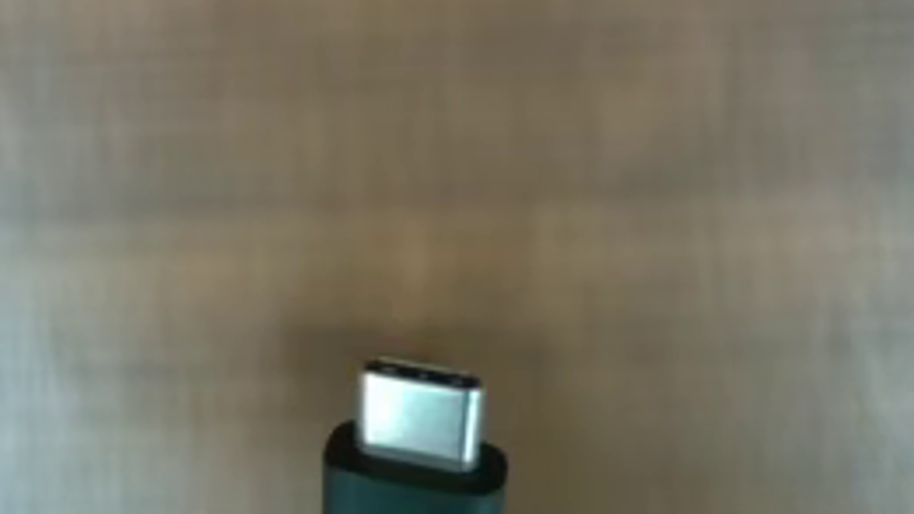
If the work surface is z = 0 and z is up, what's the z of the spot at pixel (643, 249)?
0.0cm
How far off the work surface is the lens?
6.8cm
